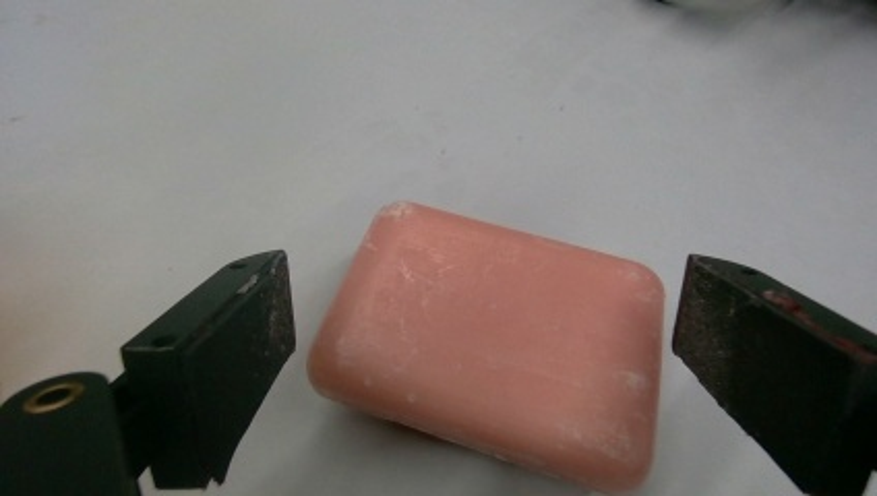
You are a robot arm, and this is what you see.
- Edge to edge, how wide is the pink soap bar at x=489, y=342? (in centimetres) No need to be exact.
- That'd be about 5 centimetres.
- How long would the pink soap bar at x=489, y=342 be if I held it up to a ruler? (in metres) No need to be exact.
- I'd put the pink soap bar at x=489, y=342 at 0.07 metres.
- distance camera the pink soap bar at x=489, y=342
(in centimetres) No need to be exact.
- Its depth is about 10 centimetres.
